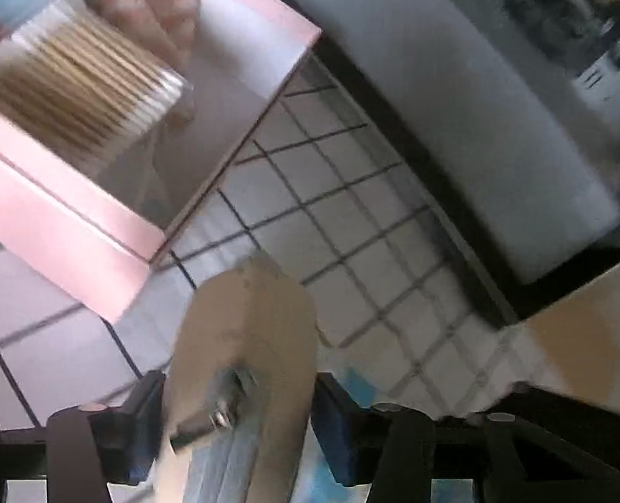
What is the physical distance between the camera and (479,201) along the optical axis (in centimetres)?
38.0

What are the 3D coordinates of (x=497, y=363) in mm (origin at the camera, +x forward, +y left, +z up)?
(335, -130, -75)

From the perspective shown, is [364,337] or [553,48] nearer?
[364,337]

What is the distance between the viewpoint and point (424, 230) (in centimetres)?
36.0

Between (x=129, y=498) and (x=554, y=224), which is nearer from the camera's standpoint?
(x=129, y=498)

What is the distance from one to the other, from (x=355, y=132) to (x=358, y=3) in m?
0.10

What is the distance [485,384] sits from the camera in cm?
31.4

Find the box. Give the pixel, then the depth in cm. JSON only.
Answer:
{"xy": [70, 218], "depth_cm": 16.4}

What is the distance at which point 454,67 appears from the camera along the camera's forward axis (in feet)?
1.15

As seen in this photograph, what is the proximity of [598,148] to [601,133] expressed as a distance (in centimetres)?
1.1

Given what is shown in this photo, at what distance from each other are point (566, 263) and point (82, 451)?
360 millimetres

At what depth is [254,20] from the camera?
294 mm

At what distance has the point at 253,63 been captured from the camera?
306 mm

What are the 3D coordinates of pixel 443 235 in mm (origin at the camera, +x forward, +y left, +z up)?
(371, -98, 11)

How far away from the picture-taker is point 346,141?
1.180 feet

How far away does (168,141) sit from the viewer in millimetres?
257

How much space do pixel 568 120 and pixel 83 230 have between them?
327mm

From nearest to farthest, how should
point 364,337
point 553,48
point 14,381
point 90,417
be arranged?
point 90,417, point 14,381, point 364,337, point 553,48
